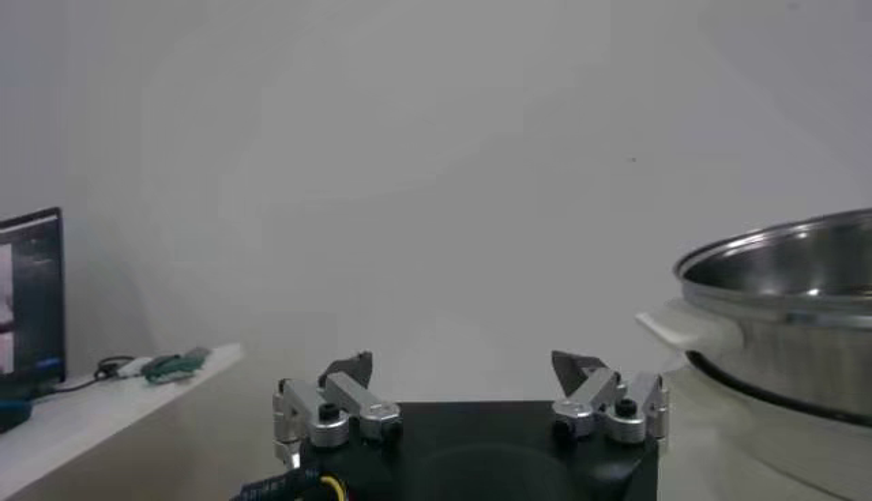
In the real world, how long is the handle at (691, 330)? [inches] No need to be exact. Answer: 3 in
